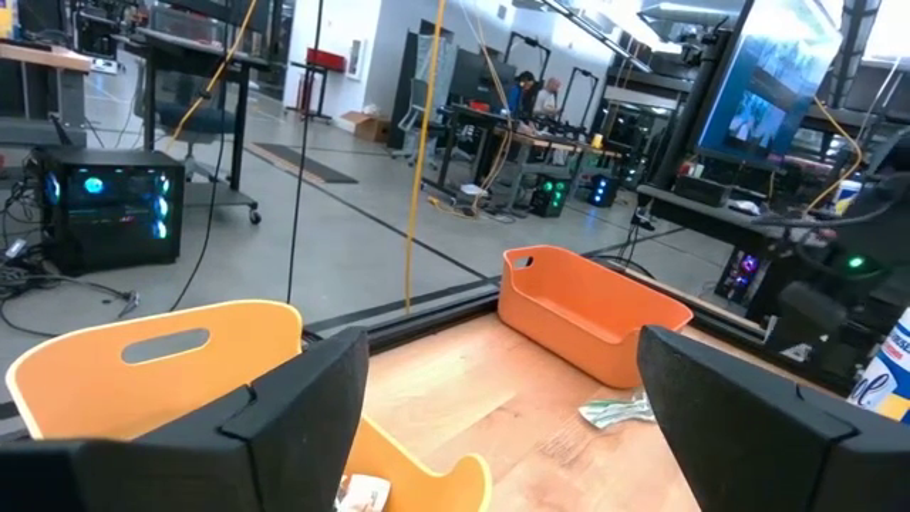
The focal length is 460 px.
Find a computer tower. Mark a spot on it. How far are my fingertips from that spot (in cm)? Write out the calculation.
Where the fingertips would meet: pixel (501, 341), depth: about 11.0 cm
Computer tower: pixel (108, 189), depth: about 174.8 cm
Ahead = object depth - fingertip depth = 174.8 - 11.0 = 163.8 cm
Right of the fingertips: about -135.5 cm
Down from the fingertips: about -29.2 cm
Straight-line distance = sqrt(ahead^2 + right^2 + down^2) = sqrt(163.8^2 + (-135.5)^2 + (-29.2)^2) = 214.6 cm
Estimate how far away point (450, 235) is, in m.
3.33
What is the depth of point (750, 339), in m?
0.67
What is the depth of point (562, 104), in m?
4.43
